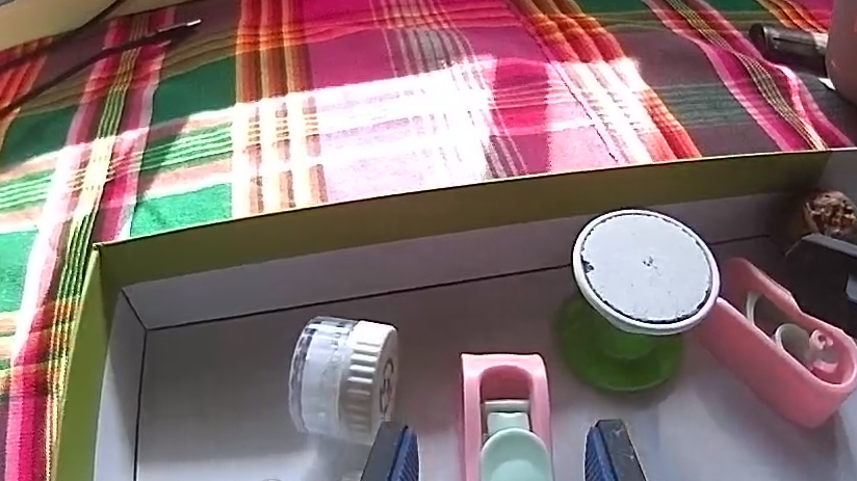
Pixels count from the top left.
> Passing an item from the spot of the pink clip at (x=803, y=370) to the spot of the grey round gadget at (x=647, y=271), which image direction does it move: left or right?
left
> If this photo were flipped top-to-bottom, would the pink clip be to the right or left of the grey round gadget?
right
